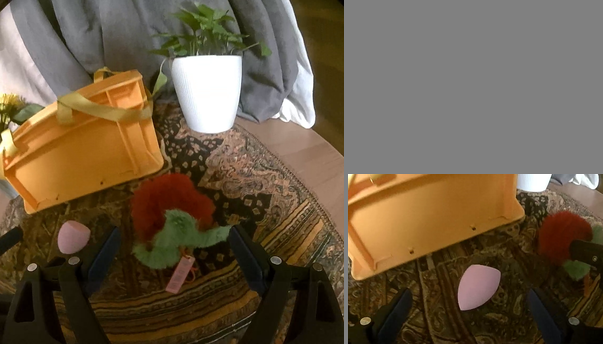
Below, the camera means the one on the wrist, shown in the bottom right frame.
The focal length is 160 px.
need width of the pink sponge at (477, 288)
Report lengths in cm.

3.6 centimetres

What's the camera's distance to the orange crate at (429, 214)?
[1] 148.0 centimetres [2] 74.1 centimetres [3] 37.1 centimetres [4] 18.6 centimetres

4

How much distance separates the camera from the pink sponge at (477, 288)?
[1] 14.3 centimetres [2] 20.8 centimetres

1

